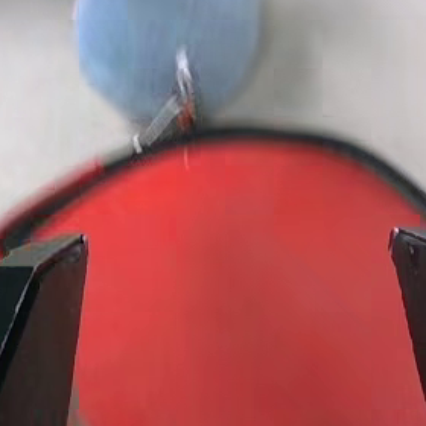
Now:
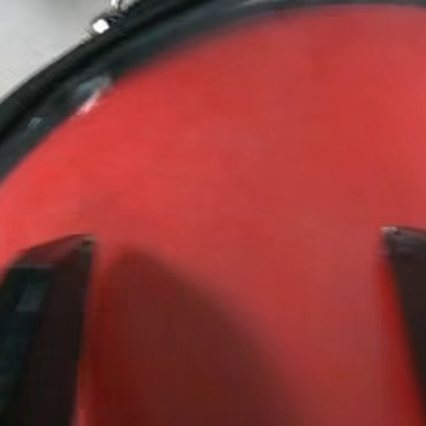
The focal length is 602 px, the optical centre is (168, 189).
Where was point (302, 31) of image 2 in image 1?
[287, 166]
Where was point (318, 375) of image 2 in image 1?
[224, 336]
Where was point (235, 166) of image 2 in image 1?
[222, 225]
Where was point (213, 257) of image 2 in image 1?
[194, 265]
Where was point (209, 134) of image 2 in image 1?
[215, 204]
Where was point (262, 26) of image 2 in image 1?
[266, 156]
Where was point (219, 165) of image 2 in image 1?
[215, 221]
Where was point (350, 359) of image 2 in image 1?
[243, 335]
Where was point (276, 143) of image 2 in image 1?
[248, 220]
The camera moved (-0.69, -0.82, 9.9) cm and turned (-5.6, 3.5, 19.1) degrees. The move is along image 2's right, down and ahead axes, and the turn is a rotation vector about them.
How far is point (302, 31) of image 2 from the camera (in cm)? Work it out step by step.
Same point in image 1: (287, 166)
Lens distortion: small
Corrected for the turn = (287, 166) rotated by (5.6, -3.5, -19.1) degrees = (227, 76)
Parallax in x = 227 - 302 = -75 px
Pixels from centre = 227 - 168 = 59 px
Depth = (focal length * move right - pixels from centre * move ahead) / parallax = (602 * (-0.69) - 59 * 9.9) / (-75) = (-415.38 - 584.1) / (-75) = -999.48 / (-75) = 13.3 cm
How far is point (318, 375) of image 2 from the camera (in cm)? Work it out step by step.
Same point in image 1: (224, 336)
Lens distortion: small
Corrected for the turn = (224, 336) rotated by (5.6, -3.5, -19.1) degrees = (221, 256)
Parallax in y = 256 - 375 = -119 px
Pixels from centre = 256 - 189 = 67 px
Depth = (focal length * move down - pixels from centre * move ahead) / parallax = (602 * (-0.82) - 67 * 9.9) / (-119) = (-493.64 - 663.3) / (-119) = -1156.94 / (-119) = 9.7 cm
